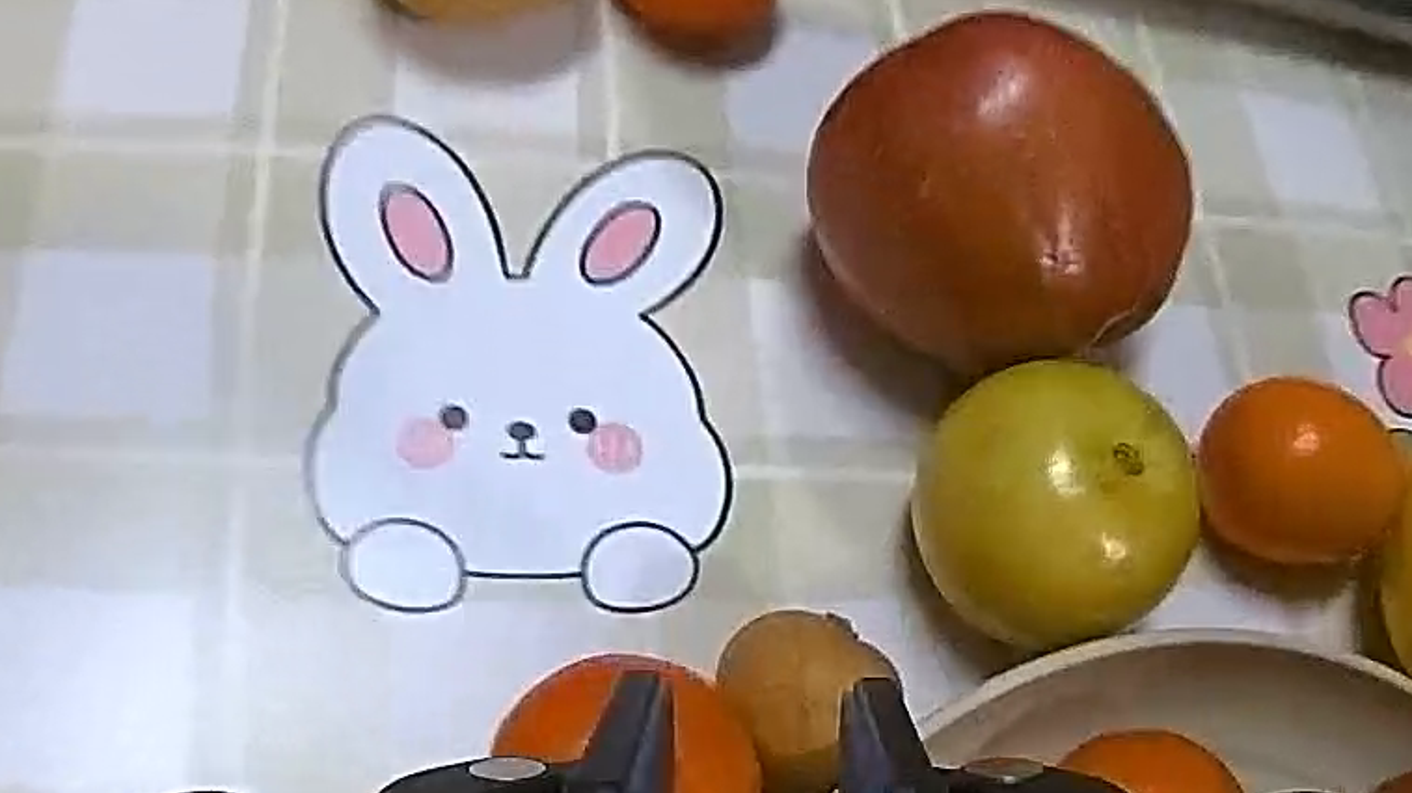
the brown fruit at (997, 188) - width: 2.5 inches
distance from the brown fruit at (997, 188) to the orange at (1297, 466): 3.1 inches
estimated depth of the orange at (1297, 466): 9.5 inches
